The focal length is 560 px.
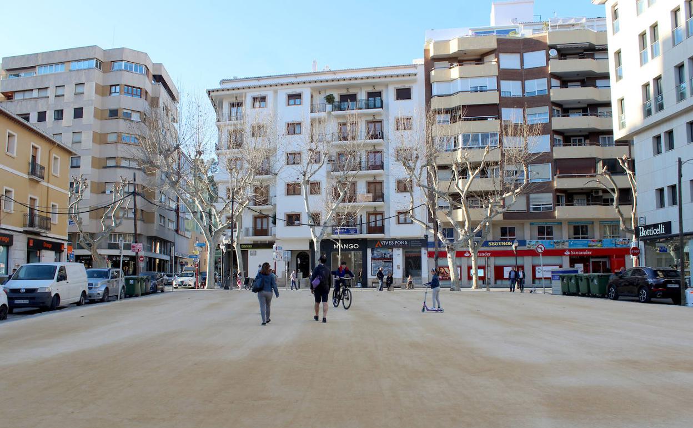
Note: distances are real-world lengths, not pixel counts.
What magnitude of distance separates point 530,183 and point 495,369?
43971 mm

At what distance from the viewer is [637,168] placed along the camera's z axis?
1335 inches

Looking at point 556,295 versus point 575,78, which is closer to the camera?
point 556,295

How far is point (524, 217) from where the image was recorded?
4969cm

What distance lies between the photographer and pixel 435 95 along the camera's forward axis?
5256 cm

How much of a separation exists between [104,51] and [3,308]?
50.9 meters

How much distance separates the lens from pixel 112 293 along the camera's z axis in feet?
85.7

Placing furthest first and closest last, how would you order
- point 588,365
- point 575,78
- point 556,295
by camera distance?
point 575,78 → point 556,295 → point 588,365

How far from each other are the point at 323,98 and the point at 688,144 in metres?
34.5

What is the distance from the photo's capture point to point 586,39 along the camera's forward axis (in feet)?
167

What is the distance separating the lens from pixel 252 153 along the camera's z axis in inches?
1623

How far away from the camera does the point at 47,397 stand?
20.2 ft

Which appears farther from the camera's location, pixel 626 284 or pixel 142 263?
pixel 142 263

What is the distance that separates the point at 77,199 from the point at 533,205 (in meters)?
37.7

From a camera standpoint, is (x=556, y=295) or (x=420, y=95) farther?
(x=420, y=95)

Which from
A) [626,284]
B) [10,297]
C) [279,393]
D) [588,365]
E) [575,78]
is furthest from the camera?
[575,78]

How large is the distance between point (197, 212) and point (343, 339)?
32.6 meters

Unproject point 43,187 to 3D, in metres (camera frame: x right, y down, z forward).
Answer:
(-19.68, -1.75, 36.22)

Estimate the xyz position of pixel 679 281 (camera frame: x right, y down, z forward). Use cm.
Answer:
(1394, 283, 2339)

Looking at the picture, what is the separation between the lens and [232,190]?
4062 cm

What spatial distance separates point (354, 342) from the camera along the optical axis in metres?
10.4

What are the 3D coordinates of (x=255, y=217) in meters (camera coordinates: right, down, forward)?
(-8.99, 0.36, 55.31)

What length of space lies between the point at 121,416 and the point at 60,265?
700 inches
